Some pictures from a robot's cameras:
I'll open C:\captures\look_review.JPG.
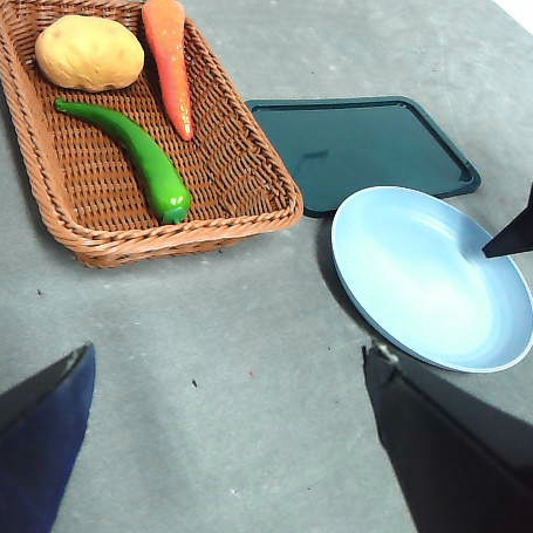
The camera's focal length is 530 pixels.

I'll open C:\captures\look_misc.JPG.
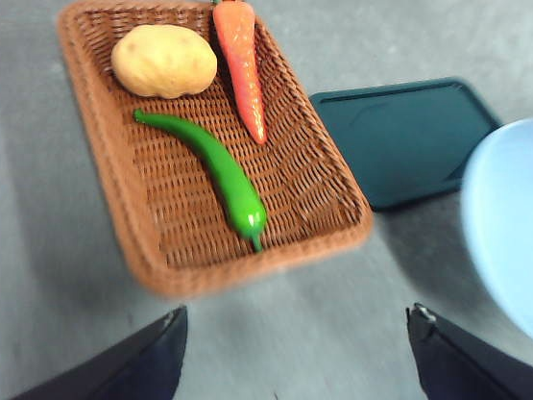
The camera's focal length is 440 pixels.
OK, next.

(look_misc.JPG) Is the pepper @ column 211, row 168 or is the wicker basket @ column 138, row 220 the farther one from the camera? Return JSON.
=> {"result": "pepper"}
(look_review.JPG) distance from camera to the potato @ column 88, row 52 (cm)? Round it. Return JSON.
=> {"result_cm": 45}
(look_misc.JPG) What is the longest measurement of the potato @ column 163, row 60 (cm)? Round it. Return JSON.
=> {"result_cm": 9}
